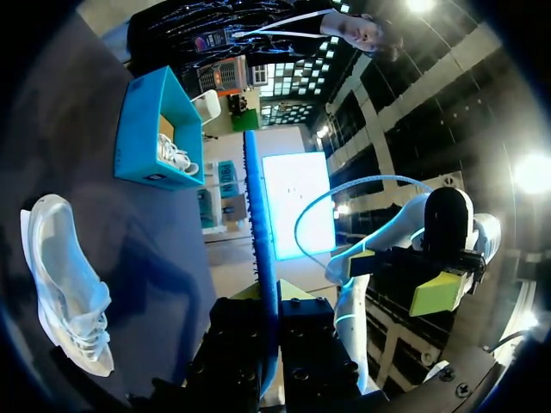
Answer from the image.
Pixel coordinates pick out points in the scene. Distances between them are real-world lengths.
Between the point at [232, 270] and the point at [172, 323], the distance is 1.7 m.
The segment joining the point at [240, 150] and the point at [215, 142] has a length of 0.4 m.
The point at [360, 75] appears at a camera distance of 4.2 m.
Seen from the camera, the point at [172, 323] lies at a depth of 0.4 m.
